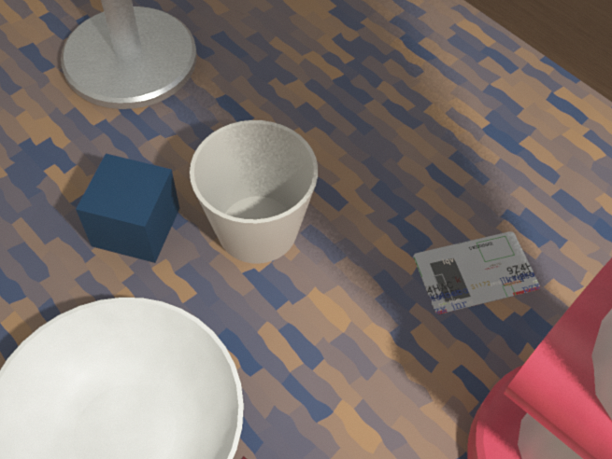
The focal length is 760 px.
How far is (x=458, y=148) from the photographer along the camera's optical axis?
2.142 ft

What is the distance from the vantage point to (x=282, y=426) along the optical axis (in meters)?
0.522

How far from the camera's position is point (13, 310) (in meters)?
0.564

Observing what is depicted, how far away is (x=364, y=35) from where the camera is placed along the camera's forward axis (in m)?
0.722

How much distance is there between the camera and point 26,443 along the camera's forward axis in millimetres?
495

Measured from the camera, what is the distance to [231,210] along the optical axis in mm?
609

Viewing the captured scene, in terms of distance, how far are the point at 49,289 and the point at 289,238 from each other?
0.184 meters

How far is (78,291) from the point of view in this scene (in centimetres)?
57.3

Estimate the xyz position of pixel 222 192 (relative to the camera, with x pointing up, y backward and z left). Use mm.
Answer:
(29, -593, 65)

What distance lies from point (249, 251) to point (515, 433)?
223 mm

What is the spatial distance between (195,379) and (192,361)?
0.040 feet

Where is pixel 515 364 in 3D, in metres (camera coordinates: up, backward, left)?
(-0.098, -0.550, -0.151)

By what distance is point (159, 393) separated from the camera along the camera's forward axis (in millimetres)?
528

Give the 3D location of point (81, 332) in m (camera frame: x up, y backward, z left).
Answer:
(-0.070, -0.524, 0.153)

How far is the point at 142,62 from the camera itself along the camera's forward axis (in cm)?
67.8
